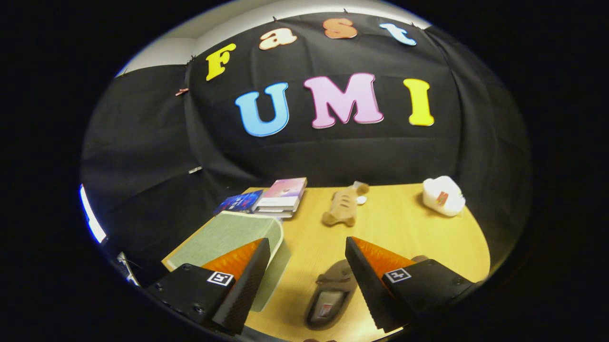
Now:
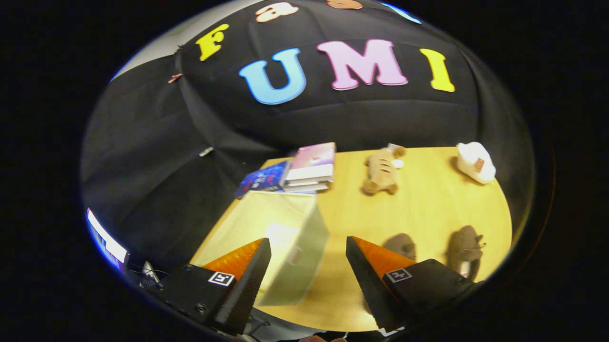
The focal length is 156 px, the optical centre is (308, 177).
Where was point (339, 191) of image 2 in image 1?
[301, 221]
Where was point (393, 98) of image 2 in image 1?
[367, 136]
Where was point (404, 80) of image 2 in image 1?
[380, 118]
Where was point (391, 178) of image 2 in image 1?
[349, 212]
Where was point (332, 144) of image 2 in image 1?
[303, 179]
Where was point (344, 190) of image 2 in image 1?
[306, 221]
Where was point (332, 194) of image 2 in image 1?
[294, 223]
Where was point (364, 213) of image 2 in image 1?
[317, 241]
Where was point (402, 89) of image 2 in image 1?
[377, 126]
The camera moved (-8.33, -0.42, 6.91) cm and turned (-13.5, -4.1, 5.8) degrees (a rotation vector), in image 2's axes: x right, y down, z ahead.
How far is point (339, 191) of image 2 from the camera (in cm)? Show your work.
Match in image 1: (301, 221)
Lens distortion: too large to triangulate
Depth by eye ~ 55.1 cm
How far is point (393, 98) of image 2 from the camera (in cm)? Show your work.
Match in image 1: (367, 136)
Lens distortion: too large to triangulate
Depth by eye ~ 56.5 cm
